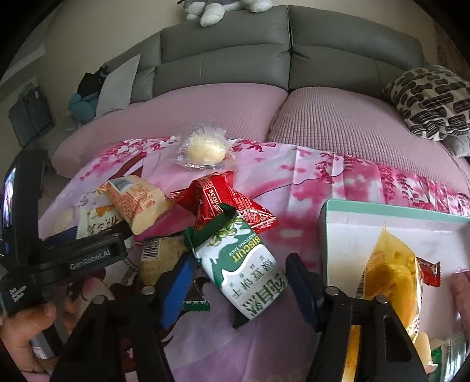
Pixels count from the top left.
[request] Confirm or deny: the green packet near <234, 257> is wider than 6 cm.
[a] Yes
[b] No
[reply] [b] No
[request] Check which of the green packet near <234, 257> and the red snack near <206, 192> is farther from the camera.
[a] the green packet
[b] the red snack
[reply] [b] the red snack
